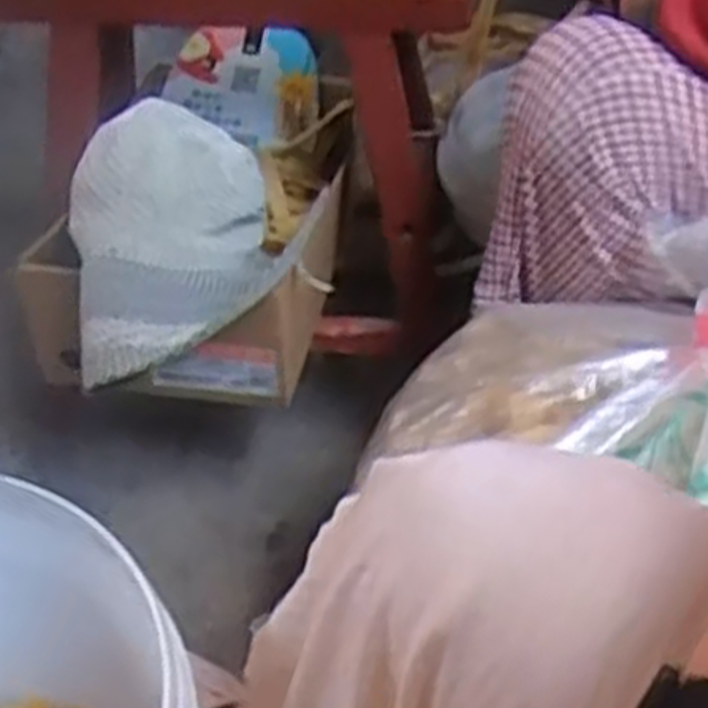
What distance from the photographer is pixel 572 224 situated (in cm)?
77.9

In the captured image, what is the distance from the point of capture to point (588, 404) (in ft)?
2.250

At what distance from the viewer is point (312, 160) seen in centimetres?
110.8

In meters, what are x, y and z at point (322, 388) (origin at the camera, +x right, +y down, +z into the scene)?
(-0.031, 0.033, 1.128)

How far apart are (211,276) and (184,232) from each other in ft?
0.132

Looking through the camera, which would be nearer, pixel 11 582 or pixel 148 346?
pixel 11 582

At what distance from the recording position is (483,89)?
1060 mm

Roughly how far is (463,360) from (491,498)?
36.1cm

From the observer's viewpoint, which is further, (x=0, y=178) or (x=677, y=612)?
(x=0, y=178)

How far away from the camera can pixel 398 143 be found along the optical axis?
3.200 ft

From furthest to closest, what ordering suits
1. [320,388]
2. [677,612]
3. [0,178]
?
[0,178] → [320,388] → [677,612]

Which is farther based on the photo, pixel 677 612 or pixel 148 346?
pixel 148 346

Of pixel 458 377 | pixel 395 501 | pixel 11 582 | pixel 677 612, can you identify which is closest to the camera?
pixel 677 612

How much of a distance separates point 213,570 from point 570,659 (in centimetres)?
62.5

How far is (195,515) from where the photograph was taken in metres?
1.004

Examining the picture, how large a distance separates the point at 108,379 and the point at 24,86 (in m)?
0.990

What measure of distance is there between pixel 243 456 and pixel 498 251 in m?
0.380

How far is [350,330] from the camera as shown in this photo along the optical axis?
1028 millimetres

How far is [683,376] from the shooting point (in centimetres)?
65.4

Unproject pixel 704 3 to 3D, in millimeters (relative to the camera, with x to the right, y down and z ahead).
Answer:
(210, -210, 687)

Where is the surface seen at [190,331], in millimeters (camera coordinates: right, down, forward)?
(-109, -15, 773)

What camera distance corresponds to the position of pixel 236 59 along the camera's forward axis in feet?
3.644

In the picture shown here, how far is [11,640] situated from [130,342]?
205 millimetres
